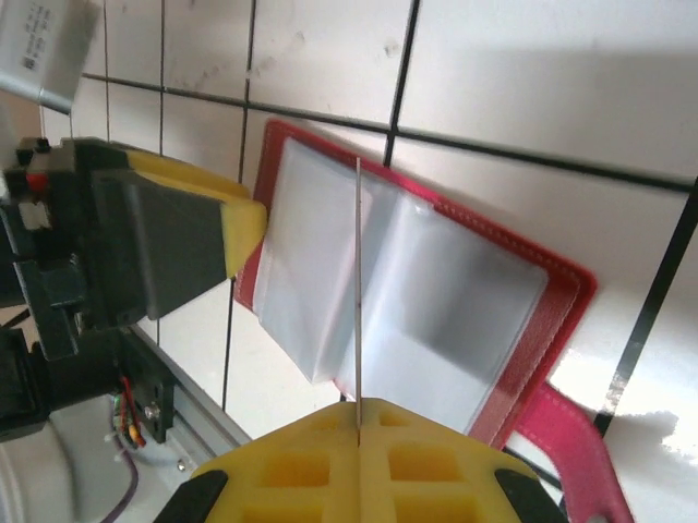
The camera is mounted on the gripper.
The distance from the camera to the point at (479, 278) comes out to 15 cm.
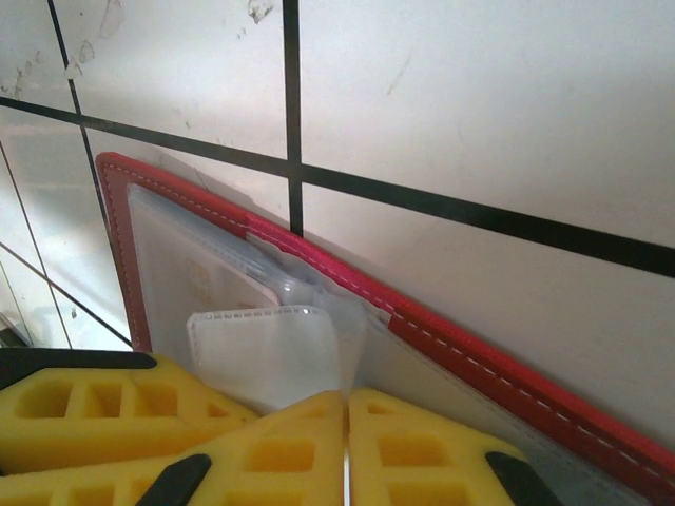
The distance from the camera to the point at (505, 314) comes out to 7 cm.
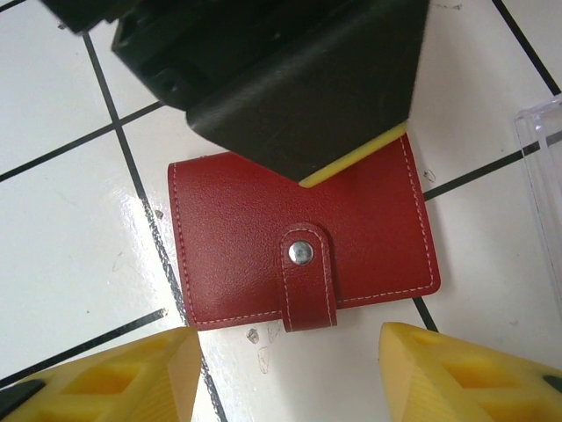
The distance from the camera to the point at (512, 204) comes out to 15 cm.
